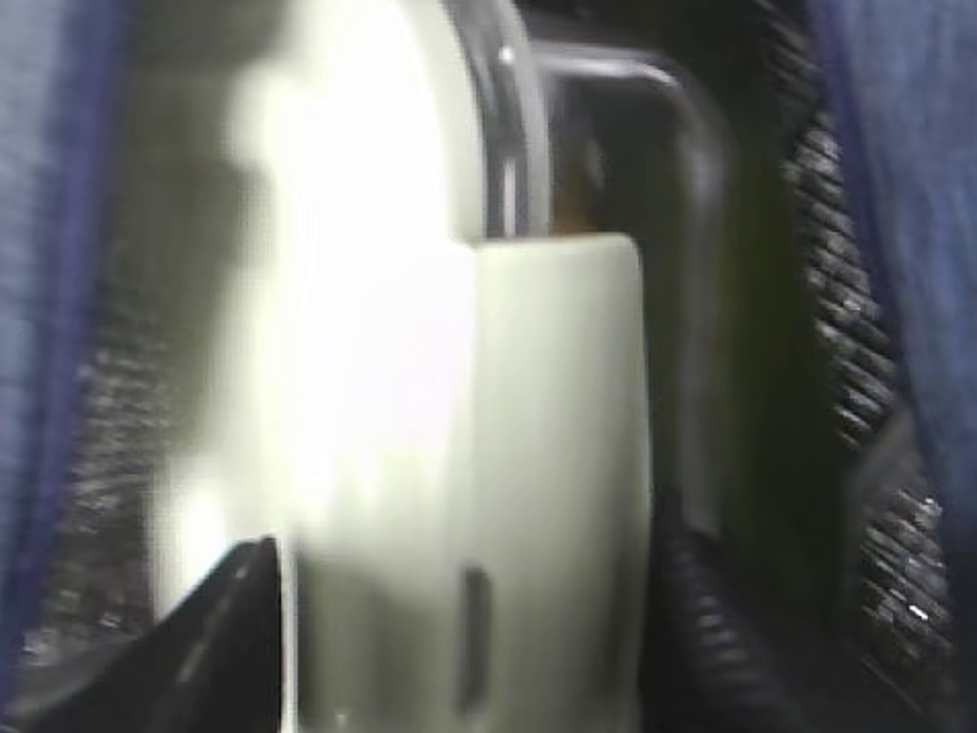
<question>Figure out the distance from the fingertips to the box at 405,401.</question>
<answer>Right now, the box at 405,401 is 3.1 cm from the gripper tips.</answer>
